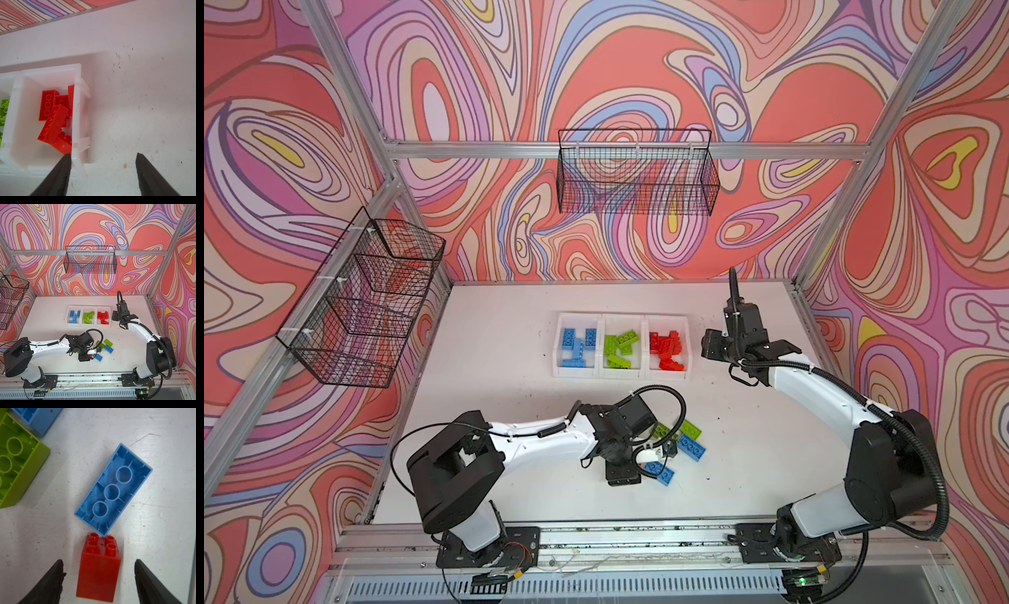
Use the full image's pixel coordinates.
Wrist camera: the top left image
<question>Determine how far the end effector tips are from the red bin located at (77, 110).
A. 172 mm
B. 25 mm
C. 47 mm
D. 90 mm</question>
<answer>D. 90 mm</answer>
